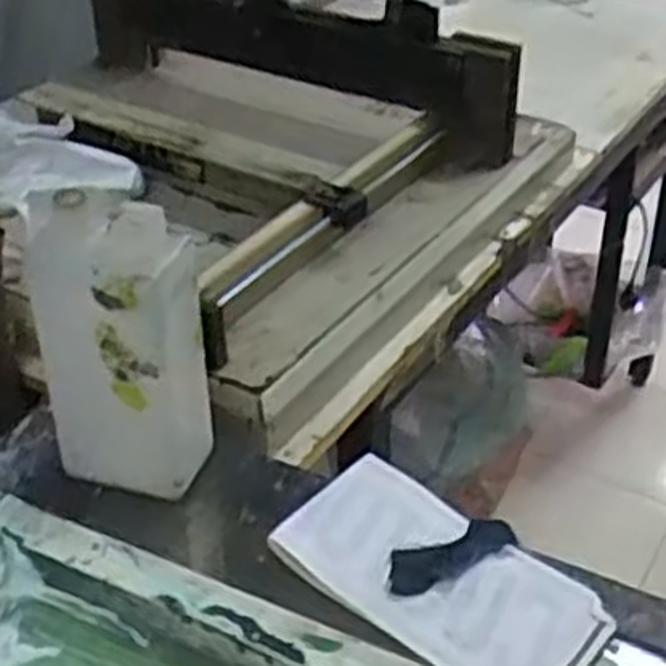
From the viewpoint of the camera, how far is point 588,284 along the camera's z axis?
5.965ft

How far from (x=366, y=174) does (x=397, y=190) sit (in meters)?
0.037

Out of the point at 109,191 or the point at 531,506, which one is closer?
the point at 109,191

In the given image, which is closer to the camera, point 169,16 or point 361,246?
point 361,246

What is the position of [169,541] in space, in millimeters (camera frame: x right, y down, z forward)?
(-115, 148, 767)

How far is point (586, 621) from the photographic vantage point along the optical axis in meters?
0.671

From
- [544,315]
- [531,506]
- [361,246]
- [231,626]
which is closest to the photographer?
[231,626]

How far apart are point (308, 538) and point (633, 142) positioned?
37.56 inches

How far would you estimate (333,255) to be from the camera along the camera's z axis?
1.008 meters

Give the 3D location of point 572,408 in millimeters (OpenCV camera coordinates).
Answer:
(456, 144, 2005)

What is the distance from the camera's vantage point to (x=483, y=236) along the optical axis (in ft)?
3.784

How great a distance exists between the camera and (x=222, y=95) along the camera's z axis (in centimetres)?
133.1

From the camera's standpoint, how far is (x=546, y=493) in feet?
6.563

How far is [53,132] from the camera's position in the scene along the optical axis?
43.37 inches

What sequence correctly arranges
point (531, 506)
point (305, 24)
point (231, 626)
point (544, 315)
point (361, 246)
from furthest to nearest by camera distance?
point (531, 506) > point (544, 315) > point (305, 24) > point (361, 246) > point (231, 626)

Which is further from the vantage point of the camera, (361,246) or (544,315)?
(544,315)

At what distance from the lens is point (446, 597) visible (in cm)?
68.7

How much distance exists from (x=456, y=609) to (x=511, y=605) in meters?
0.035

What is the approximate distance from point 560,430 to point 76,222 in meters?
1.499

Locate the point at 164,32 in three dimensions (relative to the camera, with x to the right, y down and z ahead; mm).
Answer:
(-209, -373, 1319)

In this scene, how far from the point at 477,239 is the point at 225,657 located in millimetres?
649

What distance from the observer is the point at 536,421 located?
1.999 m

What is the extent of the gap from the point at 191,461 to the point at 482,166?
57.0cm
